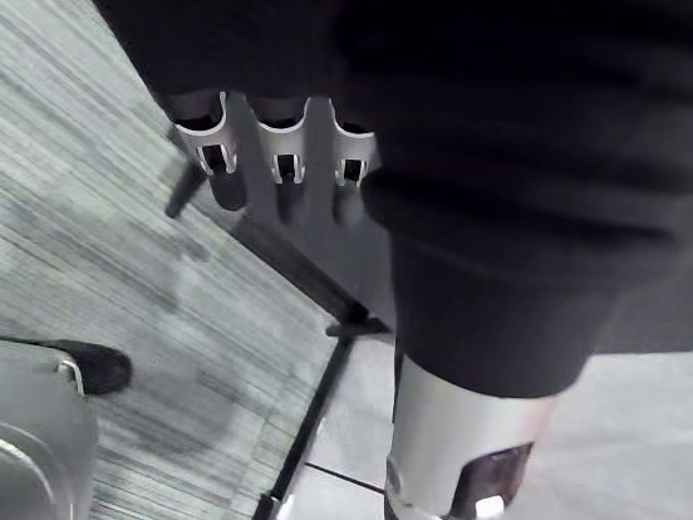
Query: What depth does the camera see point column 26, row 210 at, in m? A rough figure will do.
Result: It's roughly 0.54 meters from the lens.
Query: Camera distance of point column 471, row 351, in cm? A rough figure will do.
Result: Maybe 6 centimeters.
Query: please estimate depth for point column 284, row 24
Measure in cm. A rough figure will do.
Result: 6 centimeters from the camera.
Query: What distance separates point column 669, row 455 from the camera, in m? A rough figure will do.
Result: Depth: 0.32 meters.
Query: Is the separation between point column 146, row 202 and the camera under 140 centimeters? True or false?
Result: true
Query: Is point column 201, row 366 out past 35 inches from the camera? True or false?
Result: false
